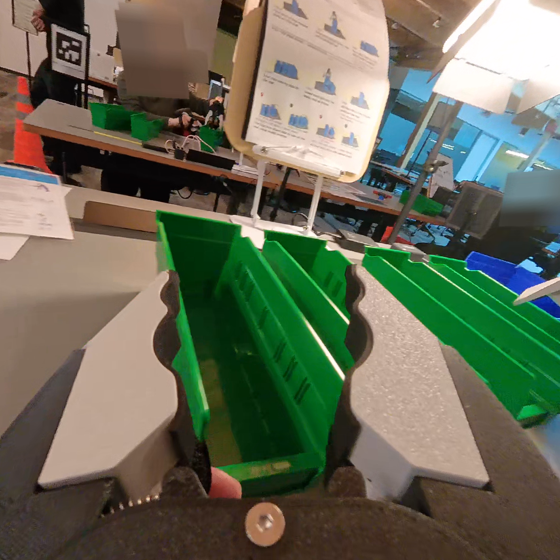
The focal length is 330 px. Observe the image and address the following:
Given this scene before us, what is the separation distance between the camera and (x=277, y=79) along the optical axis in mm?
635

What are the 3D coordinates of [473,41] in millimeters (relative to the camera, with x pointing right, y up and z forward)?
(370, 455, 689)

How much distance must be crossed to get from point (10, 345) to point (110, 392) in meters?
0.28

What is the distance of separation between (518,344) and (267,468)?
0.39m

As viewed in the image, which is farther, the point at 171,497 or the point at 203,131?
the point at 203,131

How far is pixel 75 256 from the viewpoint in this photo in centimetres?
41.2

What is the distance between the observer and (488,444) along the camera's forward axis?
6.5cm

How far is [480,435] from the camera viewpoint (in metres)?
0.07

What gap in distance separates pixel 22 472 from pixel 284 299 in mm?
244

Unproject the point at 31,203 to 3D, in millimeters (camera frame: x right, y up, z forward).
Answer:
(-380, 115, 490)

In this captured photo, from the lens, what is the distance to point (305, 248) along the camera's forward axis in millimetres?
474

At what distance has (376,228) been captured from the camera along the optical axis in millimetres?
2897

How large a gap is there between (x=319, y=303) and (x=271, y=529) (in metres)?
0.28

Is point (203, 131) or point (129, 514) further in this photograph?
point (203, 131)

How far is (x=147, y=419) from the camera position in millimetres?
67

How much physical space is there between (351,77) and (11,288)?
0.70 meters

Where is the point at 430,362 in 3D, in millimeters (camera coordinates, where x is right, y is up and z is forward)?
(39, -22, 85)

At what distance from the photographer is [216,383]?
0.31 metres

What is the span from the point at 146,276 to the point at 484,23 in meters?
0.71

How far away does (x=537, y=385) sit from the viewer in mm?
400
